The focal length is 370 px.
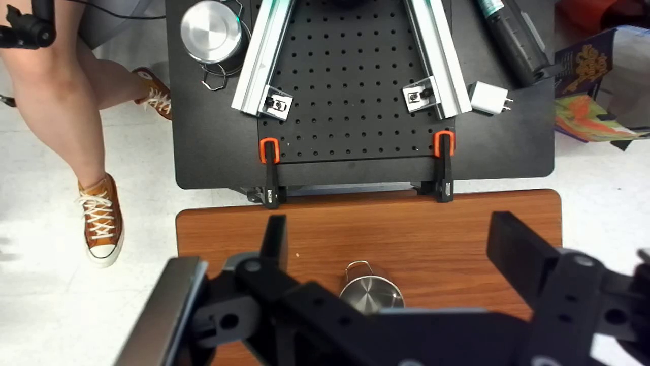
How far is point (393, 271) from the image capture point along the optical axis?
59.1cm

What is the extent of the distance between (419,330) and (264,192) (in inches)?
20.07

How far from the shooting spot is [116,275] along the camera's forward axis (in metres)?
1.464

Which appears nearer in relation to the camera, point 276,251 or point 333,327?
point 333,327

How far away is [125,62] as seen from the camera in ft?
4.551

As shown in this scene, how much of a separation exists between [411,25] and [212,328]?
1.839 ft

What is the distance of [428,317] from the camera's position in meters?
0.094

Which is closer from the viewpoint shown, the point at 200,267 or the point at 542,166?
the point at 200,267

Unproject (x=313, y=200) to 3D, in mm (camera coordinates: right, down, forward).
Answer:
(-21, 28, 626)

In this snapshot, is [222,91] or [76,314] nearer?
[222,91]

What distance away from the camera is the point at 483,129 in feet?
1.909

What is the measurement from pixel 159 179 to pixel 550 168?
1.309m

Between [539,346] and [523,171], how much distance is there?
0.580 m

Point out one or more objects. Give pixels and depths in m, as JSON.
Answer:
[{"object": "black perforated platform", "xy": [350, 86], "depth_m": 0.579}, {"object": "white charger", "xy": [489, 98], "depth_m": 0.564}, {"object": "pot", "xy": [370, 294], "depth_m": 0.572}]

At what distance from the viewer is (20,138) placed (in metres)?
1.445

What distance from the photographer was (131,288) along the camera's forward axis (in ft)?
4.807

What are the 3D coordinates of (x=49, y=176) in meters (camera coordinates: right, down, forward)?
(-1.076, -0.028, 1.451)

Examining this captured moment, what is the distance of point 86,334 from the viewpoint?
1.483 metres
